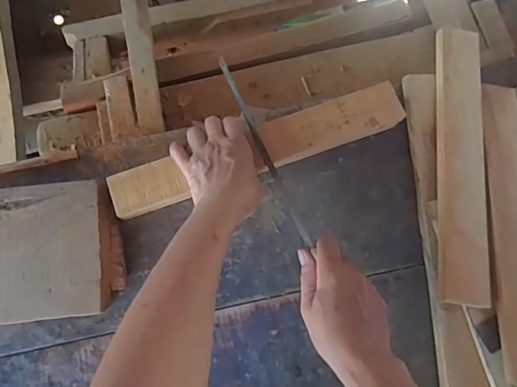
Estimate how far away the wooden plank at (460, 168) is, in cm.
50.1
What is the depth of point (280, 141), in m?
0.49
